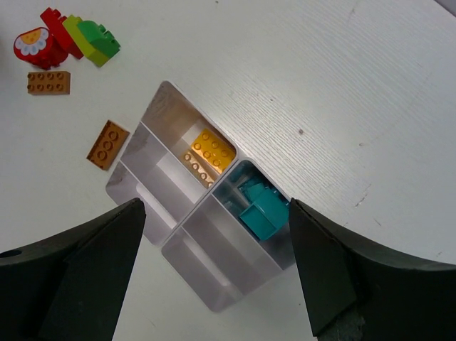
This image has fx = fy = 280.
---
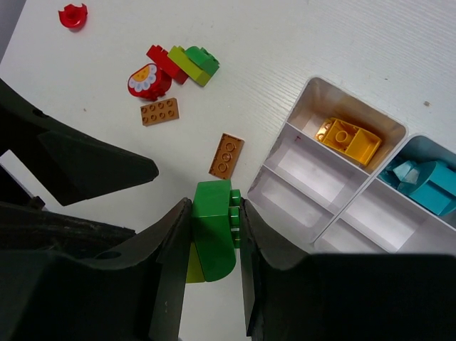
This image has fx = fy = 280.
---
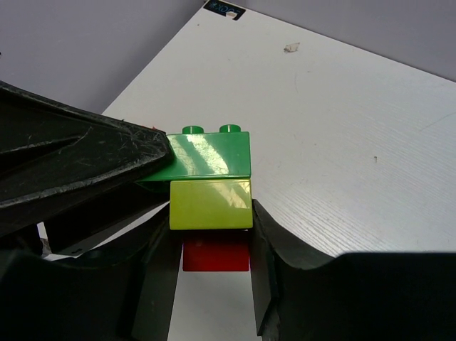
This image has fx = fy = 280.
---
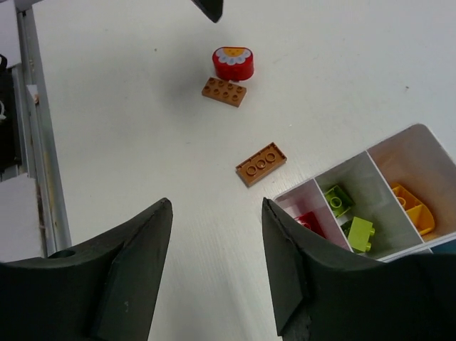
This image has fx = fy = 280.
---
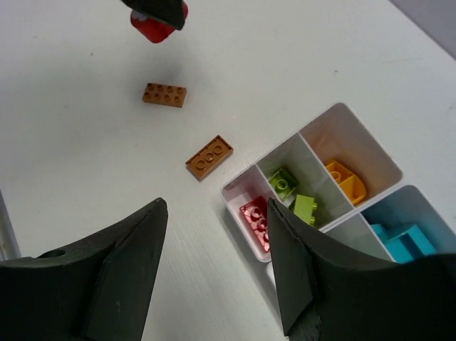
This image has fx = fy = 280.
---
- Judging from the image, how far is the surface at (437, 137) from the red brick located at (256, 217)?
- ~11.3 inches.
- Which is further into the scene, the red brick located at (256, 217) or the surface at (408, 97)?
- The surface at (408, 97).
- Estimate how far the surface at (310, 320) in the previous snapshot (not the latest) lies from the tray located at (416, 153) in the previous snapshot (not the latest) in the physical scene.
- ~10.0 inches.
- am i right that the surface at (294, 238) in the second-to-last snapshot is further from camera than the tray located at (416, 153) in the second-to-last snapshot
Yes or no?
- No.
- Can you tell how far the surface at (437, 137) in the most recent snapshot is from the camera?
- ~15.5 inches.
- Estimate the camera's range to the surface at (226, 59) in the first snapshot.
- ~14.5 inches.
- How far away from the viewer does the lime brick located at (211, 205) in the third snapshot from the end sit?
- ~4.2 inches.
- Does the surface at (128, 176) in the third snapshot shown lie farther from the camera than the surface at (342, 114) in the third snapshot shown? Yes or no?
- No.
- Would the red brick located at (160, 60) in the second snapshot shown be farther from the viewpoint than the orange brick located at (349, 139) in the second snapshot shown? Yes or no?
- Yes.
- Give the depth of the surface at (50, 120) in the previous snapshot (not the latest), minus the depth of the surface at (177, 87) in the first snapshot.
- 9.1 inches.
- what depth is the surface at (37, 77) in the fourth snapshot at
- ~20.0 inches.
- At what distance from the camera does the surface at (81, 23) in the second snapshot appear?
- ~19.6 inches.
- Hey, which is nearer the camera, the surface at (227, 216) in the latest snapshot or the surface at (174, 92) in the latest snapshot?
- The surface at (227, 216) in the latest snapshot.
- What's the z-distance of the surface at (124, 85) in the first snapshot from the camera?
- ~15.4 inches.
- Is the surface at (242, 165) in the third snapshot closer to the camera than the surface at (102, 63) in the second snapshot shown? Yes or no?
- Yes.
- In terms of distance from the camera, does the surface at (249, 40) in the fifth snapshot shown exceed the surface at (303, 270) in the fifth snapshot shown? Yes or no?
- Yes.
